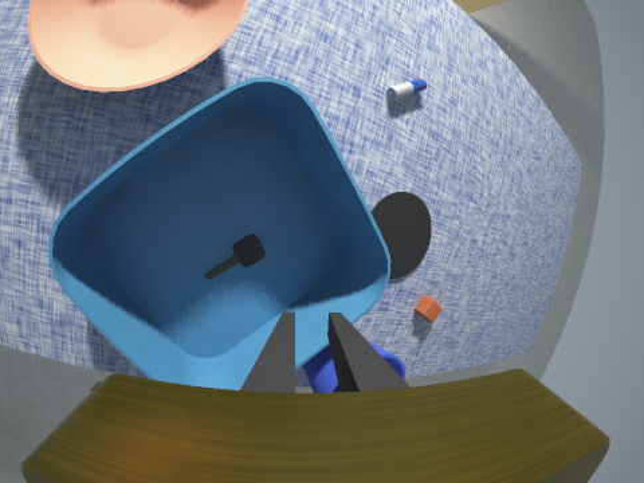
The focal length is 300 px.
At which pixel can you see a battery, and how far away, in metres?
(407,89), 0.274 metres

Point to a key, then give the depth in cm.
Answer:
[240,255], 24.7 cm

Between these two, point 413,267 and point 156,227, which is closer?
point 156,227

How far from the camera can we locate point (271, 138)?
0.239m

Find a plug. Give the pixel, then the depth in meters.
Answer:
(430, 307), 0.354 meters

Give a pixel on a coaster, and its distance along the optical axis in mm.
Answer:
(404, 230), 323 mm

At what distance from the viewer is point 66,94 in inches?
6.09

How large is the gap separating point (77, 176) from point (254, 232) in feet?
0.526

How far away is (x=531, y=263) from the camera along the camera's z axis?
1.690ft

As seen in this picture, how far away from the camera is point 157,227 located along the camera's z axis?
0.701 ft

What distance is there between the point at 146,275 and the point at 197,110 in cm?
14.7

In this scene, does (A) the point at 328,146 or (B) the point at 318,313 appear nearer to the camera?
(A) the point at 328,146

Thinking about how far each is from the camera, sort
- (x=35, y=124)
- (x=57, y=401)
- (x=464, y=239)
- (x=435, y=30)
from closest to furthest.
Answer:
(x=35, y=124)
(x=435, y=30)
(x=464, y=239)
(x=57, y=401)

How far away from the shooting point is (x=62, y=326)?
0.189 m

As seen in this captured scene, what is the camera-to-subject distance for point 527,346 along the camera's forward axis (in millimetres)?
631

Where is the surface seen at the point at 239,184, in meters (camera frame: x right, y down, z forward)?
(-0.068, -0.047, 0.236)

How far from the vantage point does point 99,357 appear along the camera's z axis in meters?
0.211

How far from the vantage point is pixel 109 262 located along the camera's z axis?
0.200 meters

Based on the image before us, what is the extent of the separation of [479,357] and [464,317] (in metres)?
0.147

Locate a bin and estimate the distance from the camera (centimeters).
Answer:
(197, 226), 22.8 centimeters

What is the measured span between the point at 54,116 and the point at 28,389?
4.180 ft

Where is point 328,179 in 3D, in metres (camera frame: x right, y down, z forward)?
(0.005, -0.048, 0.225)
